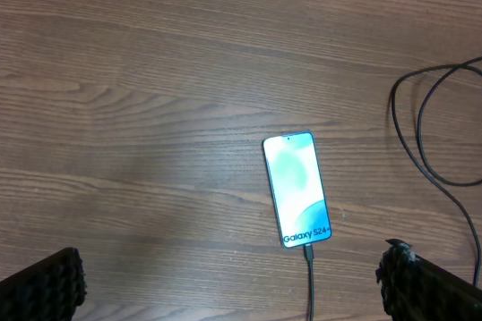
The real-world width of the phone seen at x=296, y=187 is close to 74 millimeters.
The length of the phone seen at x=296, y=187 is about 155 millimeters.
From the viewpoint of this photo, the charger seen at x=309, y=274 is 419 millimeters away.
